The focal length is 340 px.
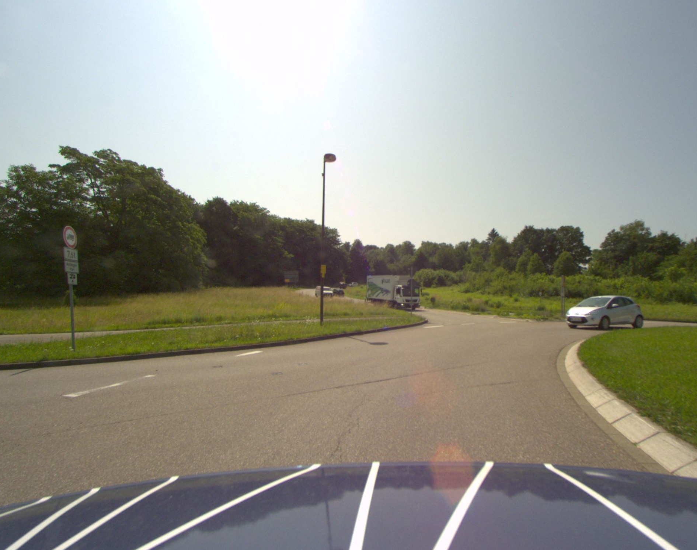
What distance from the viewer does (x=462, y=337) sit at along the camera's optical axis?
12463mm

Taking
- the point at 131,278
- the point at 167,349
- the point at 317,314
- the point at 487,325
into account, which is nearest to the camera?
the point at 167,349

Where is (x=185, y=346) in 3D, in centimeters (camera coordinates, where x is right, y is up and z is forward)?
(-466, -213, 1015)

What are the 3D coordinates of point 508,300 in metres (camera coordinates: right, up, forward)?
(19.65, -3.20, 39.15)

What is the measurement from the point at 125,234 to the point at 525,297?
5386cm

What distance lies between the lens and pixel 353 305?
29613 mm

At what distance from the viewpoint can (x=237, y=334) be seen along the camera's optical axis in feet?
38.7

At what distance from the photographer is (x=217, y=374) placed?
7.47m

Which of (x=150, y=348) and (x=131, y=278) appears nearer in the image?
(x=150, y=348)

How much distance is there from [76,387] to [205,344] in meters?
4.01

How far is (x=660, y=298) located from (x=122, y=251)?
64.9m

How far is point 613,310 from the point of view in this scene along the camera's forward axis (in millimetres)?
13434

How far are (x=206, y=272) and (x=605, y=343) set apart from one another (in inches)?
2645

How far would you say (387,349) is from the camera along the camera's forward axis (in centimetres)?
1007

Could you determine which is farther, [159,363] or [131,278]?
[131,278]

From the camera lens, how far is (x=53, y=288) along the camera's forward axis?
46.7m

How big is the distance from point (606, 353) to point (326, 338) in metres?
8.44

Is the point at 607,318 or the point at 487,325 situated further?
the point at 487,325

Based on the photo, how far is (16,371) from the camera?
799 cm

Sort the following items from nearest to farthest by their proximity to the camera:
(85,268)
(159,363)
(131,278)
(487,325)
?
(159,363) < (487,325) < (85,268) < (131,278)

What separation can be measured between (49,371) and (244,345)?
14.2 feet

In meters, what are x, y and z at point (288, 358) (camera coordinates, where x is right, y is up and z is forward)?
(-1.55, -2.26, 9.02)

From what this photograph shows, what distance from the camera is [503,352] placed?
346 inches
